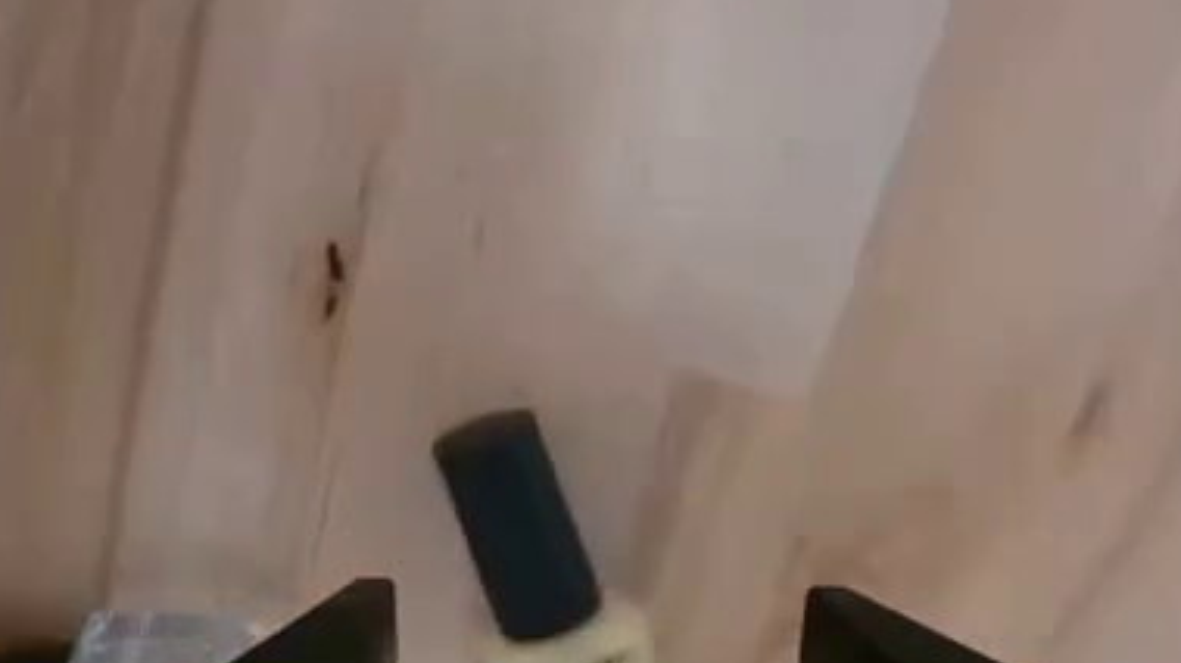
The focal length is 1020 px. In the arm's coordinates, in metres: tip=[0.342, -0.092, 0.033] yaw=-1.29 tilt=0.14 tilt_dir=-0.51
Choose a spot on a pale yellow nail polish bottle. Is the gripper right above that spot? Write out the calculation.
Pale yellow nail polish bottle: pixel (553, 620)
Going straight down, the gripper lands at: (549, 512)
Offset right in the image: about 0.000 m
Offset up in the image: about -0.017 m
Image right, in the arm's axes = (cos(yaw), sin(yaw)) = (cos(-1.29), sin(-1.29)) = (0.277, -0.961)
Image up, in the arm's axes = (-sin(yaw), cos(yaw)) = (0.961, 0.277)
Move = offset right * image right + offset up * image up = 0.000 * (0.277, -0.961) + (-0.017) * (0.961, 0.277) = (-0.016, -0.005) m
Target = tip + move = (0.342, -0.092) + (-0.016, -0.005) = (0.326, -0.097) m
Distance to move = sqrt((-0.016)^2 + (-0.005)^2) = 0.017 m
Lined up (within 0.02 m)? 0.017 < 0.02, so yes
